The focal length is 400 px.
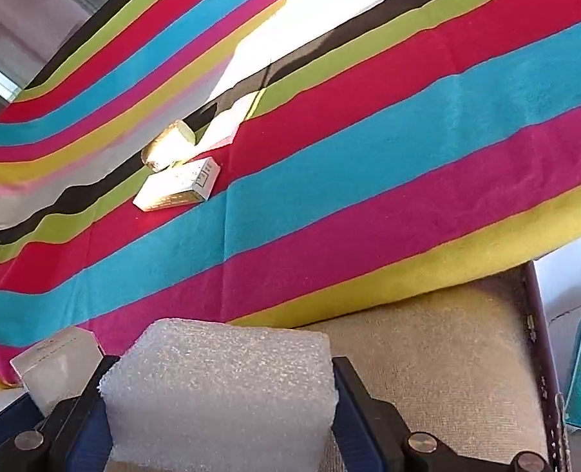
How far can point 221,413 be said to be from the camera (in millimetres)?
85

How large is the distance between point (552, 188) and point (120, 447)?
18.4 cm

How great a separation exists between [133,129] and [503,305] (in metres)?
0.468

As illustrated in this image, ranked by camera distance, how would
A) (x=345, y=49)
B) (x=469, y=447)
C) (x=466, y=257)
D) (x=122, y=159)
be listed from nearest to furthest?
(x=469, y=447), (x=466, y=257), (x=345, y=49), (x=122, y=159)

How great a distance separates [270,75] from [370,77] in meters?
0.118

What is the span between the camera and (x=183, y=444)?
8.7 centimetres

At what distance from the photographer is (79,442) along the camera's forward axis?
68mm

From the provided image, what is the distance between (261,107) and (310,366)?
254mm

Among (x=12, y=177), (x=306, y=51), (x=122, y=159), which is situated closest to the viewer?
(x=306, y=51)

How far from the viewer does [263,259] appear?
0.706 feet

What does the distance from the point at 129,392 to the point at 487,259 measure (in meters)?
0.143

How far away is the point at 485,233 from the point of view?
0.154 m

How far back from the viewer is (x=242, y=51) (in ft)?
1.353

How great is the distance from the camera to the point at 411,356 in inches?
5.76

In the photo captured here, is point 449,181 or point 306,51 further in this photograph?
point 306,51

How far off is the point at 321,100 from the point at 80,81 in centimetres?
50.9

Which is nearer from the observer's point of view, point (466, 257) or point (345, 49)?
point (466, 257)

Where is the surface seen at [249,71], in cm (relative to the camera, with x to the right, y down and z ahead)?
(-3.6, -16.5, 37.3)

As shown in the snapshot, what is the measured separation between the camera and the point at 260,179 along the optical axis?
0.842 ft

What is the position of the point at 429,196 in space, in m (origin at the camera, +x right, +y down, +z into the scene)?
(0.066, -0.019, 0.178)

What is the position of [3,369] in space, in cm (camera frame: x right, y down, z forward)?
(-29.3, 13.8, 31.5)

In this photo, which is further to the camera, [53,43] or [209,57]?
[53,43]

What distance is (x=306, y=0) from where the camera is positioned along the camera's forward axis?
381mm
